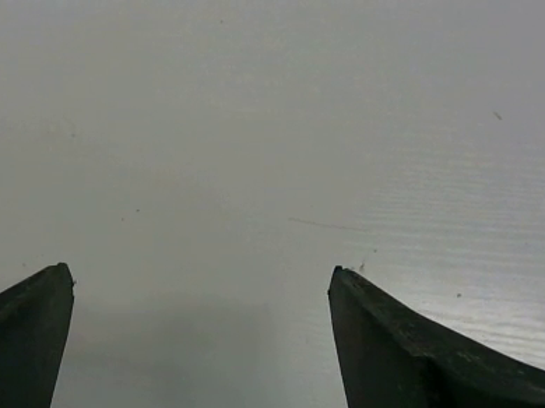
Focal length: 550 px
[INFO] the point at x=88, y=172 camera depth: 245 millimeters
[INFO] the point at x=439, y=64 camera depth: 263 millimeters
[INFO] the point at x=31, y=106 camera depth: 253 millimeters
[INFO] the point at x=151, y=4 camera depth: 269 millimeters
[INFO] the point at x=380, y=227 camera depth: 241 millimeters
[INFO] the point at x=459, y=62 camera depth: 263 millimeters
